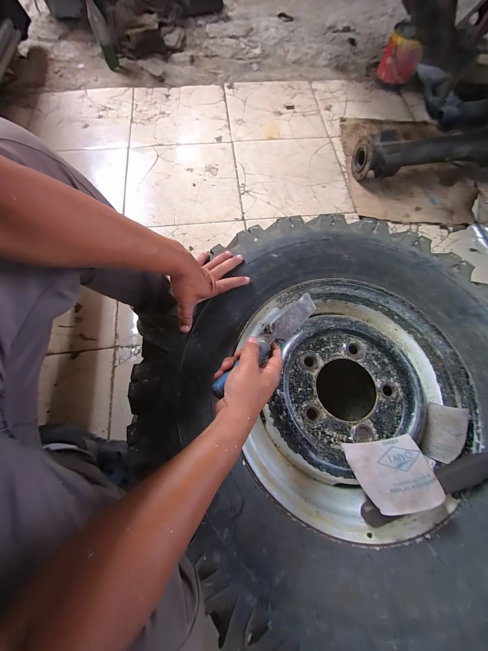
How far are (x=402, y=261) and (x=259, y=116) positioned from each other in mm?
925

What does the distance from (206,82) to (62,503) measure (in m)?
1.515

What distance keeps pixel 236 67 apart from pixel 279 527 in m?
1.684

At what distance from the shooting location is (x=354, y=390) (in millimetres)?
577

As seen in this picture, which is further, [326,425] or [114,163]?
[114,163]

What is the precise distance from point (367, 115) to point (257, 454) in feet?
4.499

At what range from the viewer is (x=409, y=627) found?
0.279 m

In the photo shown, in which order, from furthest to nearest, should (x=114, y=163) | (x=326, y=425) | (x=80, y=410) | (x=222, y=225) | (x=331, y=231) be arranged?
(x=114, y=163) > (x=222, y=225) > (x=80, y=410) > (x=331, y=231) > (x=326, y=425)

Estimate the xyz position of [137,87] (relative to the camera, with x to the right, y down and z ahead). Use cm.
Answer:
(-47.7, -106.2, 99.9)

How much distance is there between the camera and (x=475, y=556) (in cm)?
31.1

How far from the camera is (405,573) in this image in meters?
0.308

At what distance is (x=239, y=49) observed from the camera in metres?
1.128

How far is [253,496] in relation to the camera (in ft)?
1.102

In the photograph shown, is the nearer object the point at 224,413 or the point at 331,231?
the point at 224,413

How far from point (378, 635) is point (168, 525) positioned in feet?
1.072

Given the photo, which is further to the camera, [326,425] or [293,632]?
[326,425]

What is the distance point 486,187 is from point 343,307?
90.5 cm

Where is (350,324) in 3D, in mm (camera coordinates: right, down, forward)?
(218, -1, 458)

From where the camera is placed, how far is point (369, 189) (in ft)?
2.707

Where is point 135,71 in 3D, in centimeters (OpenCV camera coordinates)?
(-50.1, -117.1, 103.5)

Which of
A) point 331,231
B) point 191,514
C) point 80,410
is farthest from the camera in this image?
point 80,410

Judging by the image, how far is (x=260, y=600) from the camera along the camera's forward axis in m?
0.284

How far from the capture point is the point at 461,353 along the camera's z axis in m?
0.431
